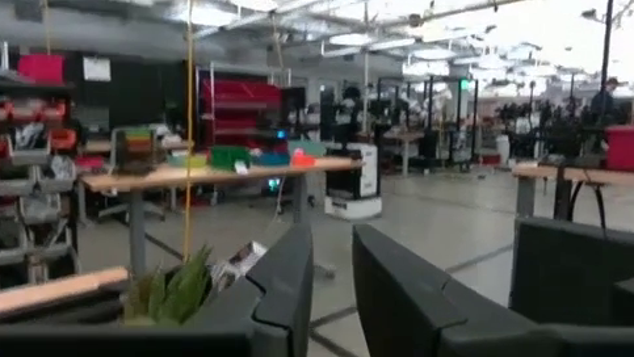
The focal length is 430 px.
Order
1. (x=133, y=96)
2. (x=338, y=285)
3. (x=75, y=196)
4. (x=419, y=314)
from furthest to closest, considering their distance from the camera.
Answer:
(x=133, y=96) → (x=338, y=285) → (x=75, y=196) → (x=419, y=314)

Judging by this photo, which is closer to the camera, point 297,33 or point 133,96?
point 133,96

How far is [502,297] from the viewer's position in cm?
254.3

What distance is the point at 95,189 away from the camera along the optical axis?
6.439ft

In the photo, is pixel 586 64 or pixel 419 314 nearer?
pixel 419 314

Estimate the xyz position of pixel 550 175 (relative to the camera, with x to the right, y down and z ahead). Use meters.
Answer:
(1.107, -0.017, 2.092)

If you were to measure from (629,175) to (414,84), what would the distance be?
3713mm

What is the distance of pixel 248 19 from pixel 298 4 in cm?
61.6

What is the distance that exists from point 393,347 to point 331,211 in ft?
13.877

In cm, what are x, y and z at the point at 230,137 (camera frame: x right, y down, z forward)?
(-95.9, -45.5, 462.5)

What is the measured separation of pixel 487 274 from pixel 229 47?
3.844 m

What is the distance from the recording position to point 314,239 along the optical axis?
11.659ft

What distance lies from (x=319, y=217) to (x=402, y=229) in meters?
0.859

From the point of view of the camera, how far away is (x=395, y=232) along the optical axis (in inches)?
146.40

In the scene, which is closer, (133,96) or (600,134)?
(600,134)

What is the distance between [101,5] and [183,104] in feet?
4.645

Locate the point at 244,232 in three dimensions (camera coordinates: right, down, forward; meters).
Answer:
(-0.615, 0.458, 3.576)

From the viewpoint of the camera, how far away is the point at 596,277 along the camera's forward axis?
194.2cm

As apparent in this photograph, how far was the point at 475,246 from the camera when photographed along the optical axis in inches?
132.64

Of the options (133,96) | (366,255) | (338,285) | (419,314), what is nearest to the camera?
(419,314)

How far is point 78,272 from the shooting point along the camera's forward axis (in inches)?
78.19

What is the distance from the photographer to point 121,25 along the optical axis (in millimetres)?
4717

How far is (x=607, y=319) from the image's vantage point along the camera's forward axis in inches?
75.38
